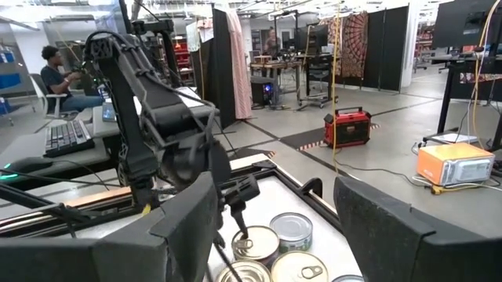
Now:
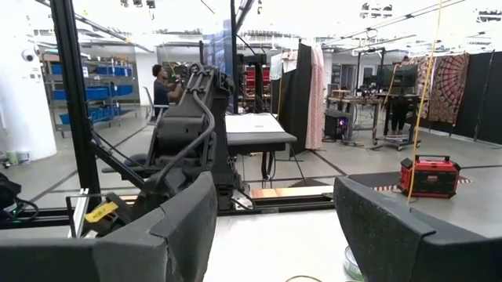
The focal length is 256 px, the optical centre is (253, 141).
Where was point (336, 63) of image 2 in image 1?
[255, 29]
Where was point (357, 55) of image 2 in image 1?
[273, 19]
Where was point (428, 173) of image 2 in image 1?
[347, 125]
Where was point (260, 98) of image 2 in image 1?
[173, 71]
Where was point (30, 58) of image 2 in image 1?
out of view
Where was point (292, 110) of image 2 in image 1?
[216, 81]
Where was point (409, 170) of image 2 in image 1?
[331, 124]
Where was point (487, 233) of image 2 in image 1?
[394, 167]
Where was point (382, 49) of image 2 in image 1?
[295, 12]
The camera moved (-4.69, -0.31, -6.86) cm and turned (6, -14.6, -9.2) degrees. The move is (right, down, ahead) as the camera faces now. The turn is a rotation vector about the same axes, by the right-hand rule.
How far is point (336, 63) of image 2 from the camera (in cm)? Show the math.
Same point in image 1: (255, 29)
Lens distortion: small
Without the rotation = (255, 29) rotated by (-6, 14.6, 9.2) degrees = (336, 63)
Disparity in x = 336 - 336 = 0 px, too small to triangulate
Depth ≈ 477.1 cm
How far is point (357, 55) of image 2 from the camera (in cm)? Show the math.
Same point in image 1: (273, 19)
Lens distortion: small
Without the rotation = (273, 19) rotated by (-6, 14.6, 9.2) degrees = (357, 54)
Disparity in y = 54 - 55 = -1 px, too small to triangulate
Depth ≈ 473.2 cm
